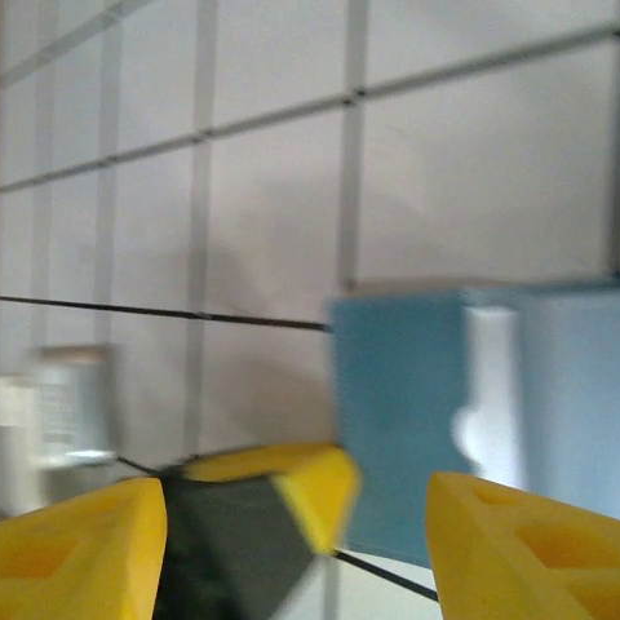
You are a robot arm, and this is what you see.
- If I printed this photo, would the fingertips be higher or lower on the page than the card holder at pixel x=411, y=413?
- lower
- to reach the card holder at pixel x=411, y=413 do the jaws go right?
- yes
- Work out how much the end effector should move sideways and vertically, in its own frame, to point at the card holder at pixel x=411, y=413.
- 4.8cm right, 4.9cm down
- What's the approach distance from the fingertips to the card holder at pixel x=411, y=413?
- 9.1cm
